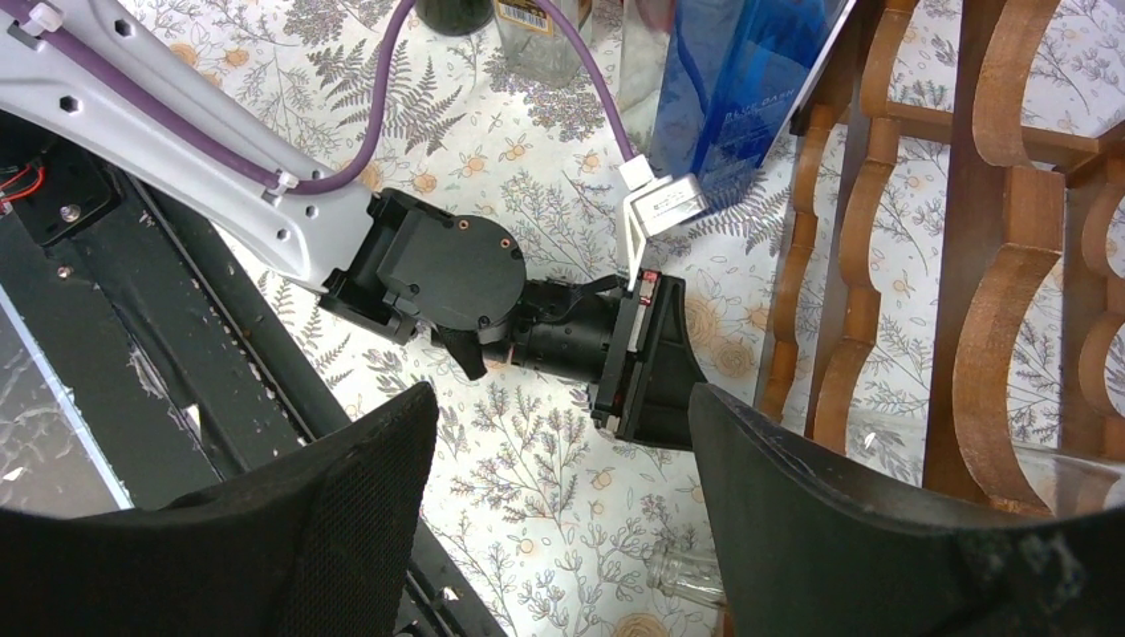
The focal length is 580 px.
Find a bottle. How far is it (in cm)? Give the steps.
Position in the image: (685, 577)
Opposite edges: (683, 597), (693, 551)
Size in the image = sqrt((693 - 683)^2 + (597 - 551)^2) = 47 px
Actual size: about 2.9 cm
Depth = focal length * actual size / size in the image = 580 * 2.9 / 47 = 35.8 cm
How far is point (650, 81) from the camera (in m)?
0.407
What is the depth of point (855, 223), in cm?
30.0
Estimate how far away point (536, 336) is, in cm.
31.8
